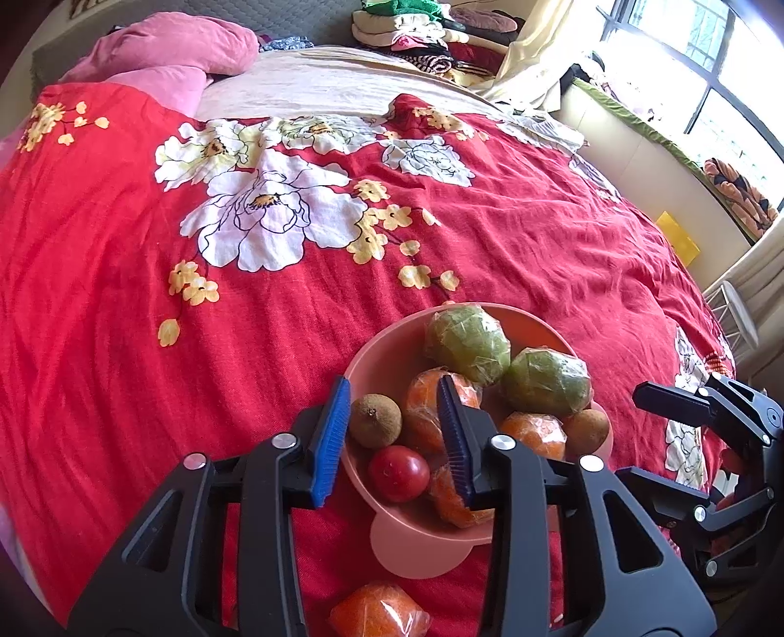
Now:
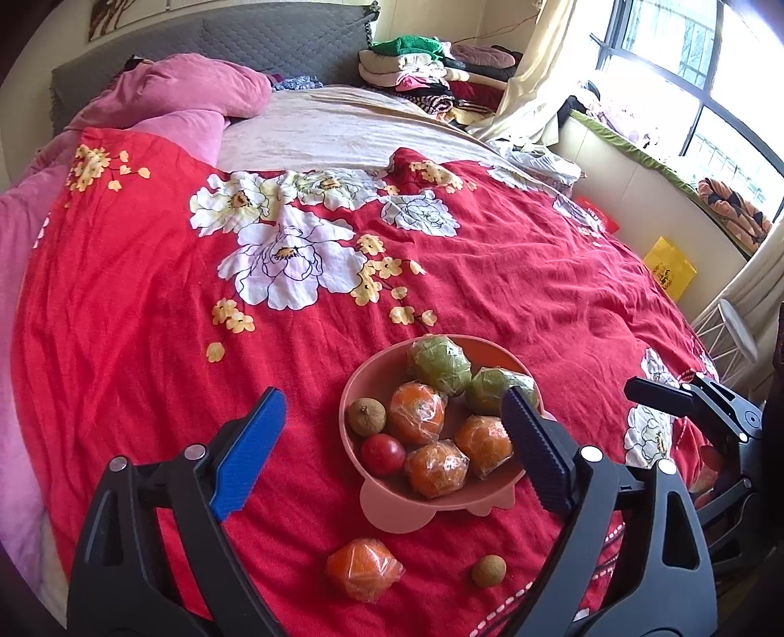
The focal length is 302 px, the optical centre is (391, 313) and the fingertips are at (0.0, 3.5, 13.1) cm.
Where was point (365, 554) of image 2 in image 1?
[382, 614]
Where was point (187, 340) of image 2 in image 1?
[137, 317]
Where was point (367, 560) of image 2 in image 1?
[386, 621]
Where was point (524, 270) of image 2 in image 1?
[552, 229]
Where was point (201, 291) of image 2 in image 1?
[159, 254]
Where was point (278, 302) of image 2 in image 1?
[251, 262]
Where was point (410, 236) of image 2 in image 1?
[419, 181]
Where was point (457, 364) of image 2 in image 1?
[496, 344]
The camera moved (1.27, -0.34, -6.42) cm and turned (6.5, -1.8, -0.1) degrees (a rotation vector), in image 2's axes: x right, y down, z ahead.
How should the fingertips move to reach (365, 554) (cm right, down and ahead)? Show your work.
Match in image 1: (382, 614)
Lens distortion: too large to triangulate
Estimated depth ≈ 12.7 cm
Right of the camera ≈ -1.4 cm
Down from the camera ≈ 13.3 cm
From the fingertips = (right, down, depth) - fingertips = (-1.4, 13.3, 12.7) - (0.0, 3.5, 13.1) = (-1.4, 9.8, -0.4) cm
Between the fingers? no
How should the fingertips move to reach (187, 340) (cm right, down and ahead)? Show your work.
Match in image 1: (137, 317)
Lens distortion: too large to triangulate
Estimated depth ≈ 20.8 cm
Right of the camera ≈ -16.8 cm
Down from the camera ≈ 2.2 cm
From the fingertips = (right, down, depth) - fingertips = (-16.8, 2.2, 20.8) - (0.0, 3.5, 13.1) = (-16.8, -1.3, 7.7) cm
Between the fingers? no
